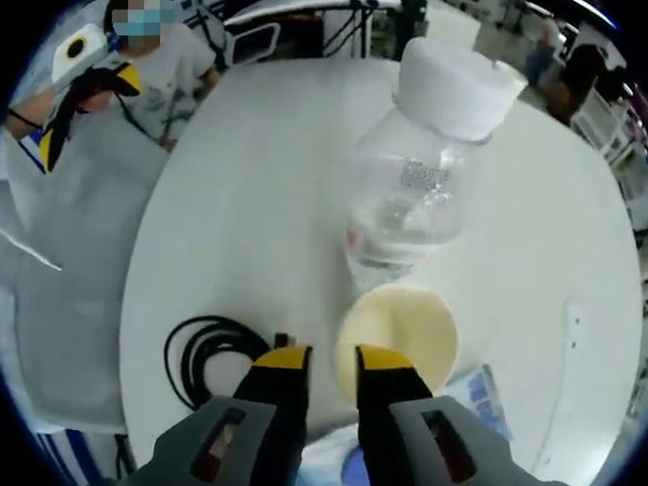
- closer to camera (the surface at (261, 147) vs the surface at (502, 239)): The surface at (502, 239).
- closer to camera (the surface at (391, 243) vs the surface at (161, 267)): The surface at (391, 243).
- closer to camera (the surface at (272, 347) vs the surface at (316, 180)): The surface at (272, 347).
